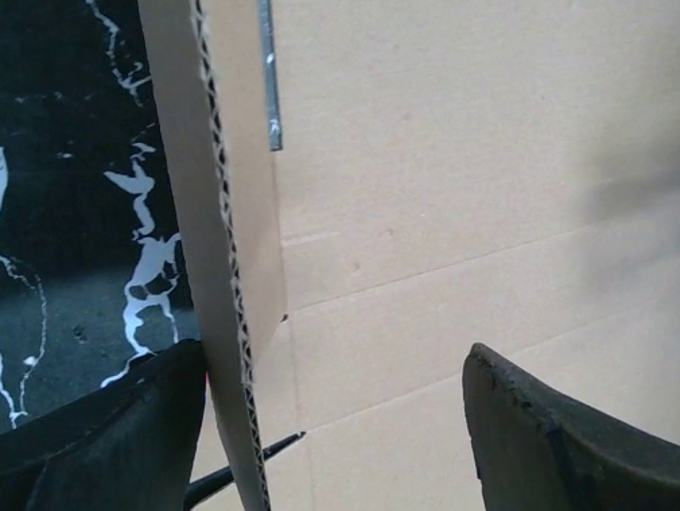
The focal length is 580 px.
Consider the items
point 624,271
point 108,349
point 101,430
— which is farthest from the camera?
point 624,271

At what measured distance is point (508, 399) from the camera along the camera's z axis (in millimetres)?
106

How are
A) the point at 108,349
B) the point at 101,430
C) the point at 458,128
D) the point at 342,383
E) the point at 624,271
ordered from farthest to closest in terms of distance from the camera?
the point at 624,271 > the point at 342,383 > the point at 458,128 > the point at 108,349 > the point at 101,430

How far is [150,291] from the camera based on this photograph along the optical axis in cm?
18.6

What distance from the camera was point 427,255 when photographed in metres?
0.235

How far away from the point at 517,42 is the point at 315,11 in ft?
0.268

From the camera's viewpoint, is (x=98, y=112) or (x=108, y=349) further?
(x=108, y=349)

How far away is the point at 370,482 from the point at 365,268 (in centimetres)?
11.5

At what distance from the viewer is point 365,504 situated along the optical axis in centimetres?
27.9

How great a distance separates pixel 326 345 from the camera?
228 millimetres

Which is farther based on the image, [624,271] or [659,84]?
[624,271]

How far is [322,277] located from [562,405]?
126 millimetres

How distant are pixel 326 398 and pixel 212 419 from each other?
1.93 inches

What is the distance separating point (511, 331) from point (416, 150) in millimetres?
113

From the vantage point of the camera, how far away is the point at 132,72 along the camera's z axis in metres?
0.160

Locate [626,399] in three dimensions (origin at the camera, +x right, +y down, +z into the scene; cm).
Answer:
(18.0, 9.0, 35.9)

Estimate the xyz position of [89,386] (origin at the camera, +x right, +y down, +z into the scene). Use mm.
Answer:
(-82, 43, 189)

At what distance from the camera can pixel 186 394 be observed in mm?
129

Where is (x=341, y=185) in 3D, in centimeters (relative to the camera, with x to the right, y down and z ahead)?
(0.1, -2.4, 20.4)

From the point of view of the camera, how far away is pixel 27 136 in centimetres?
15.4

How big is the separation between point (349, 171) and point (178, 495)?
0.120m

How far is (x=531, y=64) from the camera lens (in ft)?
0.726

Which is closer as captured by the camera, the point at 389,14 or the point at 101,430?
the point at 101,430
